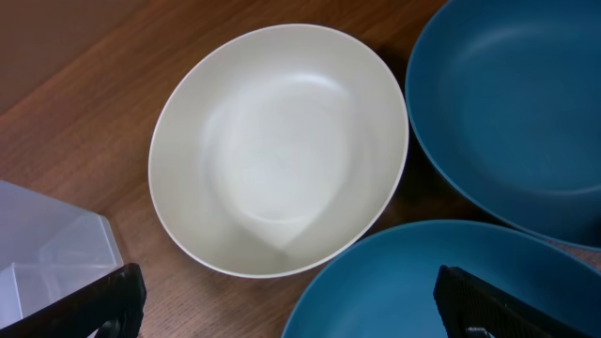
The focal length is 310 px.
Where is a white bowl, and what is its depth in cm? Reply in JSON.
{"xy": [280, 139], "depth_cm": 27.6}
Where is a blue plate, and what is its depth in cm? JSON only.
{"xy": [368, 299], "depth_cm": 20.6}
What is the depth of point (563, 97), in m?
0.23
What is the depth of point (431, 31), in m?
0.22
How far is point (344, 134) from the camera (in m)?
0.26
